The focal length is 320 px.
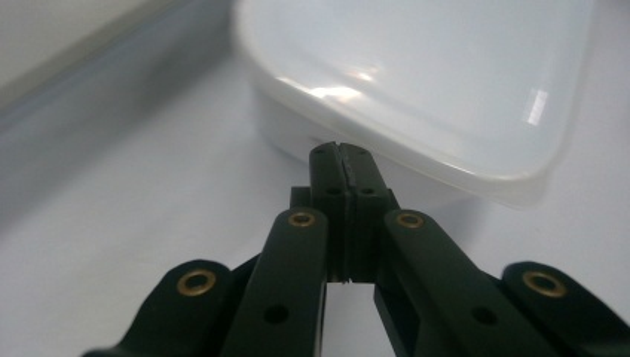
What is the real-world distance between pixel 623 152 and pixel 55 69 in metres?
0.292

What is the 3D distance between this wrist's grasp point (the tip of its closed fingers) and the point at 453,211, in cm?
7.1

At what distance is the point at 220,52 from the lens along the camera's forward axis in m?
0.163

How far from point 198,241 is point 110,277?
35 mm

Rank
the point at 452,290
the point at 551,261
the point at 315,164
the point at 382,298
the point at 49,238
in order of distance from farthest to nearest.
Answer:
the point at 551,261
the point at 49,238
the point at 315,164
the point at 382,298
the point at 452,290

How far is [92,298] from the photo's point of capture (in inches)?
4.79

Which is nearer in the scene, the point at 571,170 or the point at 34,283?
the point at 34,283

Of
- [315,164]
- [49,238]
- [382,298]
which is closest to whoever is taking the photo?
[382,298]

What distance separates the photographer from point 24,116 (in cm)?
13.9

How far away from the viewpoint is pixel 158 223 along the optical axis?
133mm

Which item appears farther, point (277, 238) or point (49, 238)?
point (49, 238)

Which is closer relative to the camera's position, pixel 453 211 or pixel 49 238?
pixel 49 238

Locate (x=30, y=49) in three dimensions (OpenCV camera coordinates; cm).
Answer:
(-12.2, -5.5, 13.7)

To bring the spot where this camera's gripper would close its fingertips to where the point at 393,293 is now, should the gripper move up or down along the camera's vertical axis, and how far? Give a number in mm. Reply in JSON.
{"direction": "down", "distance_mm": 21}

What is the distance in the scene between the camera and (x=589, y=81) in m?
0.192

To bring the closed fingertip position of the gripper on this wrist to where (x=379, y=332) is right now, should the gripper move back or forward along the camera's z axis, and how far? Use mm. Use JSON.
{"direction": "forward", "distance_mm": 20}

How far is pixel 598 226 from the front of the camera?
16.2 cm

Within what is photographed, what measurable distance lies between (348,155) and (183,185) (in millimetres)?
76

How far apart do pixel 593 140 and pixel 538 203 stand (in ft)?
0.189

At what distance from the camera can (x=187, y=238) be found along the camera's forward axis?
133 mm

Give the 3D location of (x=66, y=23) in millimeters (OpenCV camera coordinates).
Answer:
(-111, -70, 144)

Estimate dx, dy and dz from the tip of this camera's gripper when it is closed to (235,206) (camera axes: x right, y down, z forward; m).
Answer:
(-0.045, 0.006, 0.028)

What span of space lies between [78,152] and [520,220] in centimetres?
20.7

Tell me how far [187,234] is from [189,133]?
0.046m

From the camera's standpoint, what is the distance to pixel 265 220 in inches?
5.52

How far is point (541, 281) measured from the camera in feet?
0.202

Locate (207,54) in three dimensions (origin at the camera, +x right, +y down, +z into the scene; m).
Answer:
(-0.054, -0.062, 0.162)
